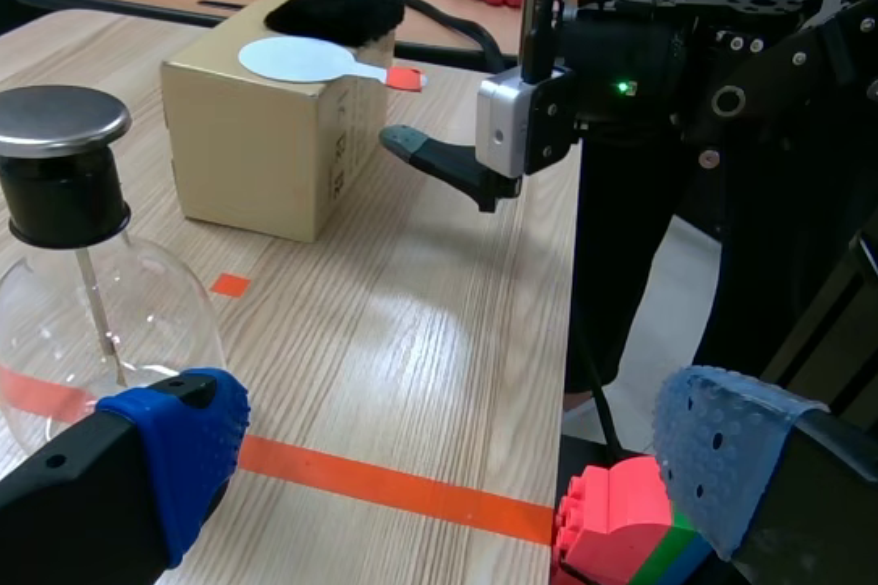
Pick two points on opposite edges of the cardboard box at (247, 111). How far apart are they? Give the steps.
Physical size ≈ 12.8 cm
Endpoints: (186, 48), (335, 203)
Size in pixels = √((335 - 186)² + (203 - 48)²) = 215 px
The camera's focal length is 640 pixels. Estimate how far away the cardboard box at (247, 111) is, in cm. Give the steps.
Depth = focal length × physical size / size in pixels = 640 × 12.8 / 215 = 38.1 cm
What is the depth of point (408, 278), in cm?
40.8
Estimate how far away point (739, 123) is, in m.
0.309
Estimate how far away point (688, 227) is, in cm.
198.4
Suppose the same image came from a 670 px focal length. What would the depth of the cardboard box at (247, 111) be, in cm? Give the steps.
Depth = focal length × physical size / size in pixels = 670 × 12.8 / 215 = 39.9 cm
